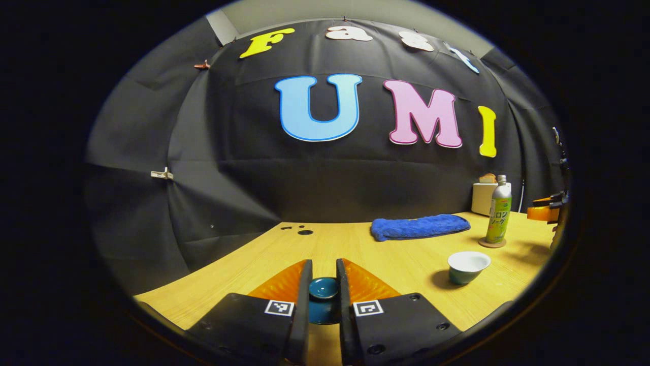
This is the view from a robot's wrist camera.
what's the real distance the dark teal teacup lid at column 323, row 288 to the blue cloth at column 418, row 226
Report lengths in inches.

I get 18.9 inches.

I'm trying to tell which is farther from the camera, the dark teal teacup lid at column 323, row 288 or the table at column 355, row 244.

The table lies farther out.

Can you tell how far the blue cloth at column 418, row 226 is from the camera, in inches?

Roughly 18.1 inches from the viewpoint.

